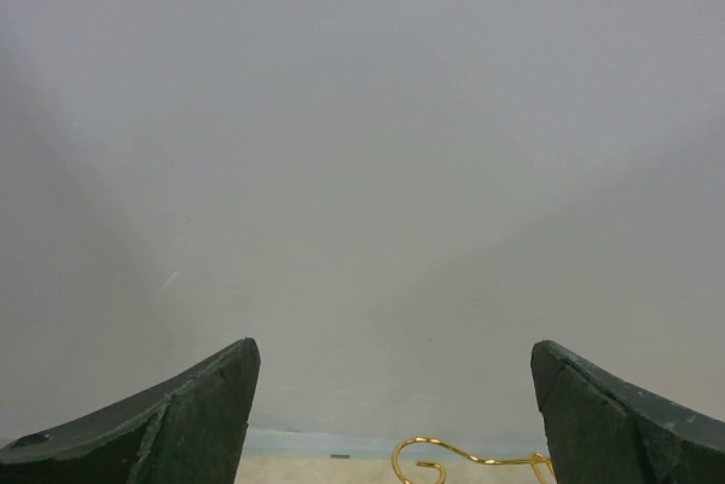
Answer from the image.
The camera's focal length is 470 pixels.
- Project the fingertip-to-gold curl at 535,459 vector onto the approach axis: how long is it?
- ~6.9 cm
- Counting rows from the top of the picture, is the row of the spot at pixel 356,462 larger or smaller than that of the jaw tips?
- larger
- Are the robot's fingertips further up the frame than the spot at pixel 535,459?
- yes
